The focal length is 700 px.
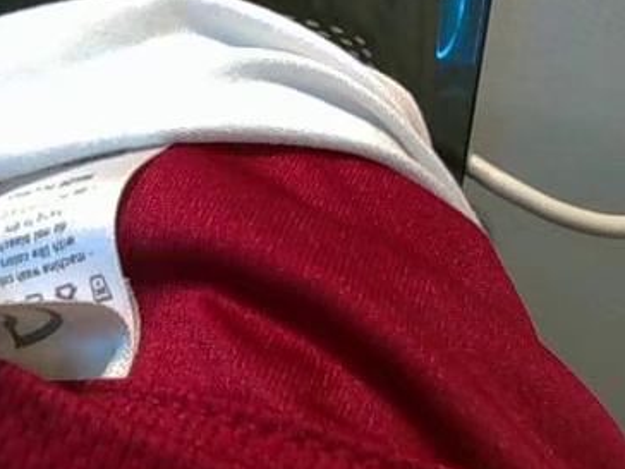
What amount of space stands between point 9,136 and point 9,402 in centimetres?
4.0

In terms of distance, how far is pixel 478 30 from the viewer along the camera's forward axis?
481 mm

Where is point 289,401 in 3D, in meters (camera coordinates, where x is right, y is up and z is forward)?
(-0.002, -0.016, 0.068)

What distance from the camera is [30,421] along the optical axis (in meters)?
0.060

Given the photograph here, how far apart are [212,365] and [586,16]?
0.604m

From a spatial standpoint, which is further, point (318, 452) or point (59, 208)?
point (59, 208)

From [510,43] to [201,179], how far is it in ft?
1.867

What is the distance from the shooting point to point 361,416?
7.2 cm

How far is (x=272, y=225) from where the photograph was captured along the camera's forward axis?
8.2 cm

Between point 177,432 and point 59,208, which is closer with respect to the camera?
point 177,432

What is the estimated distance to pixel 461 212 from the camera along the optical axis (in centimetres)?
10.4

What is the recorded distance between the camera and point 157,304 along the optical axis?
0.078m

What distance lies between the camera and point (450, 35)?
1.585ft

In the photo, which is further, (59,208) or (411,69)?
(411,69)

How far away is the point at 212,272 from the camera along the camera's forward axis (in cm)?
7.8

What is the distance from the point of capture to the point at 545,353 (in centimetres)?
8.5

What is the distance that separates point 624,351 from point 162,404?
0.658 m

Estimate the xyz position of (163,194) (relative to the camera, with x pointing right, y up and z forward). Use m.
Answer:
(-0.018, 0.005, 0.084)

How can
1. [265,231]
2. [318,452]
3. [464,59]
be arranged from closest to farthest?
[318,452], [265,231], [464,59]

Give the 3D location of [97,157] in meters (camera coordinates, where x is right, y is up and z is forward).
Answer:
(-0.028, 0.010, 0.090)

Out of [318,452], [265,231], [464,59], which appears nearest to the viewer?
[318,452]

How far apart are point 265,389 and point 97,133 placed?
4.3cm
